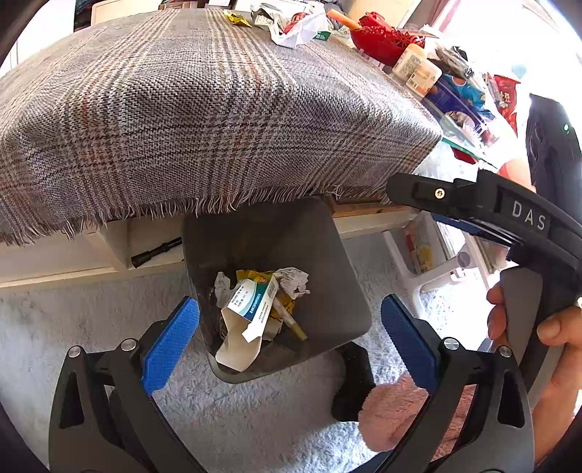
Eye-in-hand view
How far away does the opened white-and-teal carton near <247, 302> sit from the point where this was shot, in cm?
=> approximately 25.6 centimetres
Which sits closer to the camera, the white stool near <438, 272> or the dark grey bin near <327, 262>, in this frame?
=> the dark grey bin
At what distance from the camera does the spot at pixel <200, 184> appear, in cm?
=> approximately 19.6 centimetres
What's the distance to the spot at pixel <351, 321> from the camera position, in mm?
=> approximately 253 millimetres
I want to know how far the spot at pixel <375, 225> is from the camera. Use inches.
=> approximately 24.2 inches
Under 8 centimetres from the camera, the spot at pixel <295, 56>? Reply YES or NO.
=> NO
